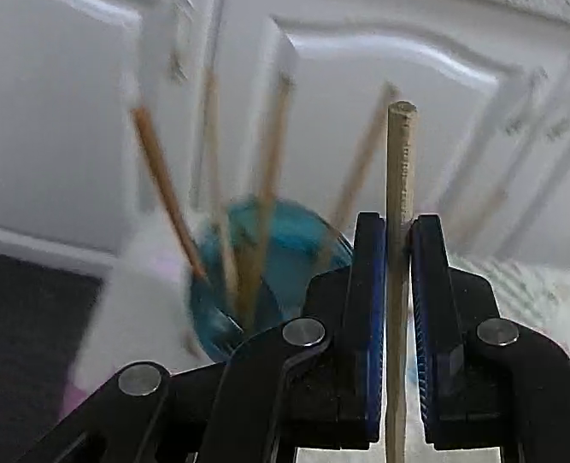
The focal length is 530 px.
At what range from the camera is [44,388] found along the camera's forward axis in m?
0.811

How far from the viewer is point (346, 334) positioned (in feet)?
0.287

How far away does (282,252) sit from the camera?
366 millimetres

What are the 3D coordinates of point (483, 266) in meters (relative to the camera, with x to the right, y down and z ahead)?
(0.202, 0.042, 0.521)

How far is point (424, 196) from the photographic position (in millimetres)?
757

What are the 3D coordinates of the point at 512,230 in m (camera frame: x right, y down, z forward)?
(0.378, 0.008, 0.831)

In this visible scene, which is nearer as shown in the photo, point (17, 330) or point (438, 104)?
point (438, 104)

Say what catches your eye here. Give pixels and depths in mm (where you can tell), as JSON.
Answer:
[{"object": "teal utensil cup", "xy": [273, 278], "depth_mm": 371}, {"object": "wooden chopstick", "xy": [399, 318]}]

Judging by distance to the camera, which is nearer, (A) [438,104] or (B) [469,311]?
(B) [469,311]

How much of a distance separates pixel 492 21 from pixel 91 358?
20.98 inches

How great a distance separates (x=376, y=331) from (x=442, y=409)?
0.019 m

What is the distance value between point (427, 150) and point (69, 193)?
1.762 ft

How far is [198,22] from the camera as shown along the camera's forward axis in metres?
0.539

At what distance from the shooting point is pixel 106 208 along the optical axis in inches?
31.12

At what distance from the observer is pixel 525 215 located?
0.802 metres

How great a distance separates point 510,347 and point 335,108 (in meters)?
0.580

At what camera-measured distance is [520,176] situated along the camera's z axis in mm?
726

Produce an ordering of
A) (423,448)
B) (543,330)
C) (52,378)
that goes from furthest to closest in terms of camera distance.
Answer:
(52,378)
(543,330)
(423,448)
